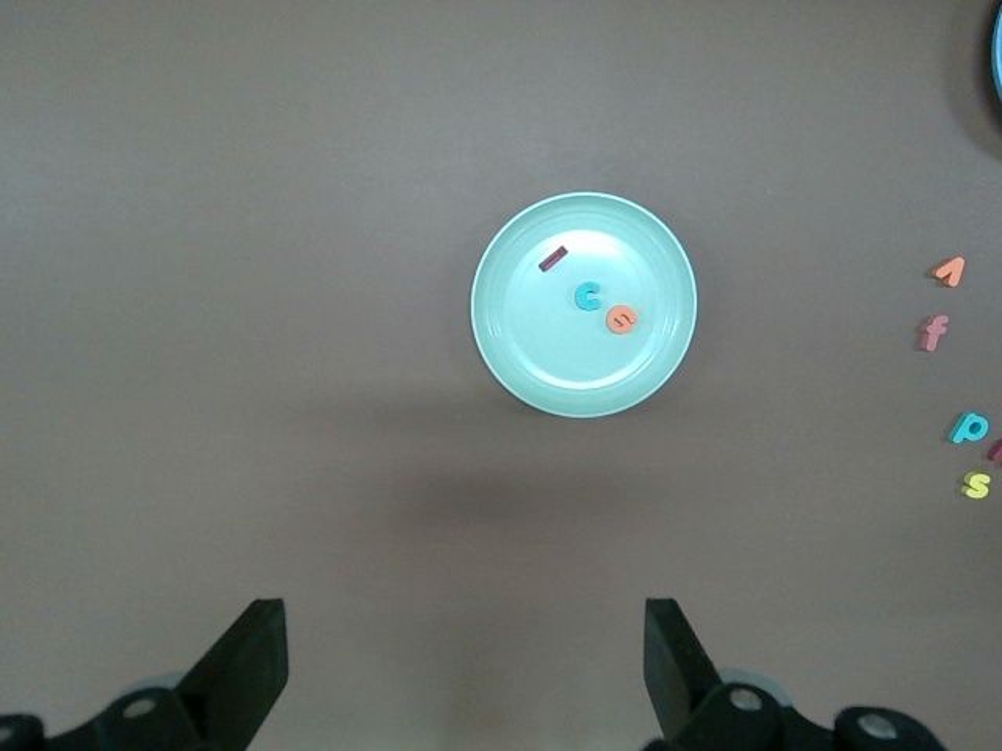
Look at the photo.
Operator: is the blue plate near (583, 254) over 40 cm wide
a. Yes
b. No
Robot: b.
